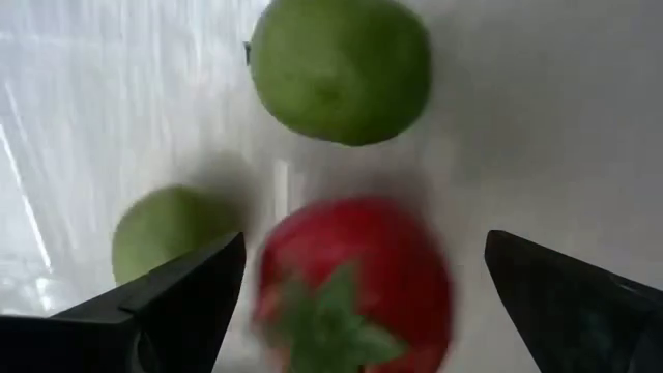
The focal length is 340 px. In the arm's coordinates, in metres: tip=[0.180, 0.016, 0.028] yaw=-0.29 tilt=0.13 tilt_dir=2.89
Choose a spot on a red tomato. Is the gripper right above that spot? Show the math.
Red tomato: at (352, 285)
Going straight down, the gripper lands at: (365, 248)
Error right in the picture ≈ -0.002 m
Error up in the picture ≈ -0.003 m
Picture right, in the arm's axes = (cos(yaw), sin(yaw)) = (cos(-0.29), sin(-0.29)) = (0.958, -0.286)
Picture up, in the arm's axes = (-sin(yaw), cos(yaw)) = (0.286, 0.958)
Move = error right * picture right + error up * picture up = -0.002 * (0.958, -0.286) + (-0.003) * (0.286, 0.958) = (-0.003, -0.002) m
New position = tip + move = (0.180, 0.016) + (-0.003, -0.002) = (0.177, 0.014) m
Length of the move = sqrt((-0.003)^2 + (-0.002)^2) = 0.004 m
Lined up (within 0.02 m)? 0.004 < 0.02, so yes
